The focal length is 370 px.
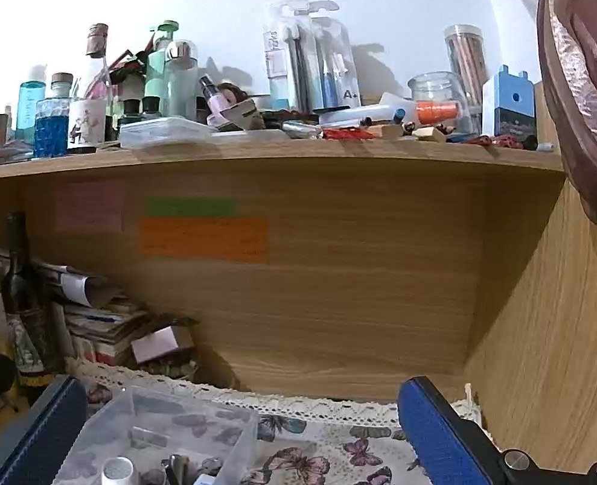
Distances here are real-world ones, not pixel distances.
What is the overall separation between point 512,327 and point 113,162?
1.516 ft

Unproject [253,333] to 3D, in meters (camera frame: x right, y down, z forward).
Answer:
(-0.068, 0.139, 0.553)

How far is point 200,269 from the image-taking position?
54.9cm

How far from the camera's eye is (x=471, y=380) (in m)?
0.47

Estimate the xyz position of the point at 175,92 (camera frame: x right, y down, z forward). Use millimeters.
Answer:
(-142, -185, 409)

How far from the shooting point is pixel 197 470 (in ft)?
1.13

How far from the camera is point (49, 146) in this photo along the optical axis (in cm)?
35.4

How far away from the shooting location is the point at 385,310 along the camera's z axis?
0.53 meters

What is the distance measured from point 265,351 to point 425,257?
278 mm

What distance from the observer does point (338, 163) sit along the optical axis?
34.6cm

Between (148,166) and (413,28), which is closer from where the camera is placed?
(148,166)

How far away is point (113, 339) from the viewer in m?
0.46

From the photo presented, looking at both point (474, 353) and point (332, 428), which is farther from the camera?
point (474, 353)

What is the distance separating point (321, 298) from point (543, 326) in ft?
1.03

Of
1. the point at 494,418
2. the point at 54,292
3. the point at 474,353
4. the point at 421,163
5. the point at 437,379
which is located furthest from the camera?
the point at 437,379

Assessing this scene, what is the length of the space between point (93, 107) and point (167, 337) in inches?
12.78

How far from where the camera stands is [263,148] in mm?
302

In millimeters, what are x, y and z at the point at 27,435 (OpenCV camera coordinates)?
(-63, 45, 62)

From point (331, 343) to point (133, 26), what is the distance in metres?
0.62

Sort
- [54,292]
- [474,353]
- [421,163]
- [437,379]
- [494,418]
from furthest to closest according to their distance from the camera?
[437,379]
[474,353]
[54,292]
[494,418]
[421,163]

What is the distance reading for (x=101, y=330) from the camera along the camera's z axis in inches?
17.64

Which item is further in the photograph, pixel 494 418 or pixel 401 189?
pixel 401 189

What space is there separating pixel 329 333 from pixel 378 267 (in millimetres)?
121
